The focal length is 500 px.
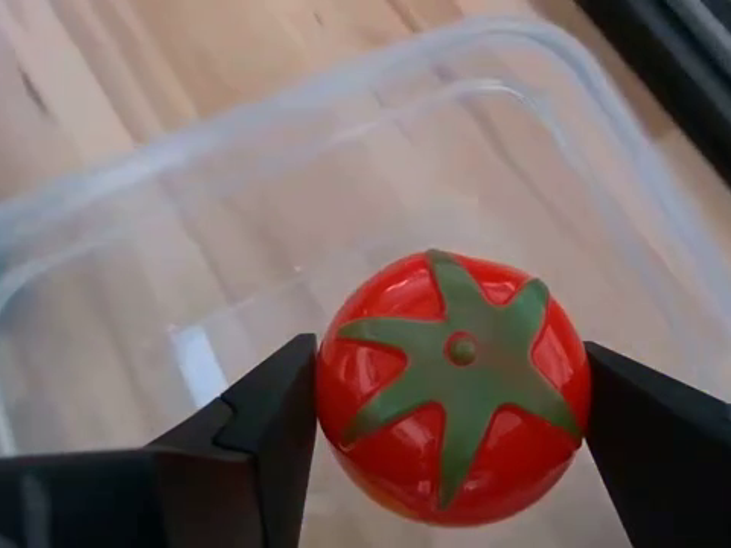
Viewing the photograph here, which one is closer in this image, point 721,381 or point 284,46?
point 721,381

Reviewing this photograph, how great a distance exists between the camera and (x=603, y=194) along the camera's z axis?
0.592 feet

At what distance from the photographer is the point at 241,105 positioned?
0.19 m

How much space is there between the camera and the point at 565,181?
7.17 inches

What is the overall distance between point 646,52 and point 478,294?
0.513 ft

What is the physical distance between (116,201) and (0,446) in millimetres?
89

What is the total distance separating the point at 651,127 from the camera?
186mm

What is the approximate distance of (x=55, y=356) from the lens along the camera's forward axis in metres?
0.17

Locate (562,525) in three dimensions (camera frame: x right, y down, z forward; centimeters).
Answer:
(6.5, 8.2, 15.6)

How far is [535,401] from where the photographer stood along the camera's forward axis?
8.2 centimetres

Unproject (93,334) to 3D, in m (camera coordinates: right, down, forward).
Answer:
(-0.093, 0.021, 0.176)

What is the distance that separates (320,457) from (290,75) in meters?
0.14

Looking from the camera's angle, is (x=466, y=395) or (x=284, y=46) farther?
(x=284, y=46)

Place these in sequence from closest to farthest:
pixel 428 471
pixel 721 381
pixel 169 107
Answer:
pixel 428 471 < pixel 721 381 < pixel 169 107

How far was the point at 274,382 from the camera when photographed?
8.2cm

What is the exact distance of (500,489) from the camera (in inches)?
3.19

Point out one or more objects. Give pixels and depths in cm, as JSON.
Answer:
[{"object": "tub", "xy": [102, 306], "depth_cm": 17.8}]
